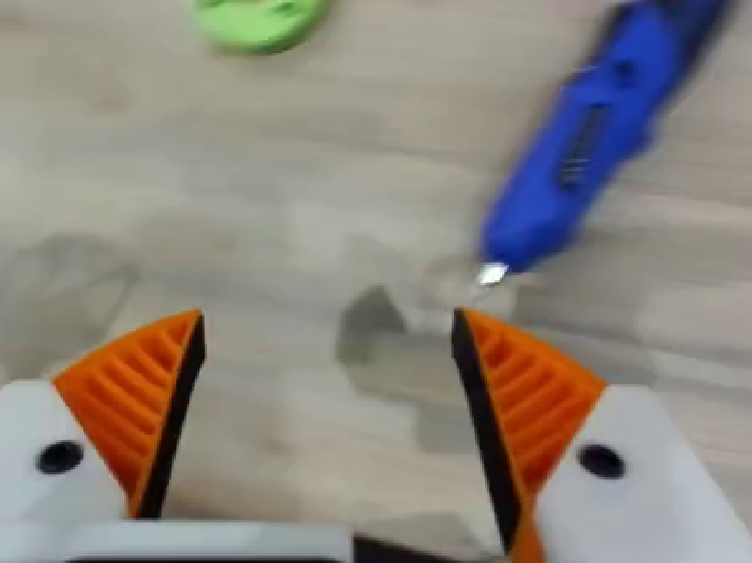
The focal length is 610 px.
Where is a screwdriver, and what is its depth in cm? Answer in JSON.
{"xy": [600, 123], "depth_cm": 31.6}
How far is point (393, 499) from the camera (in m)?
0.398
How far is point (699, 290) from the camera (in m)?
0.348
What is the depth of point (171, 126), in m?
0.422
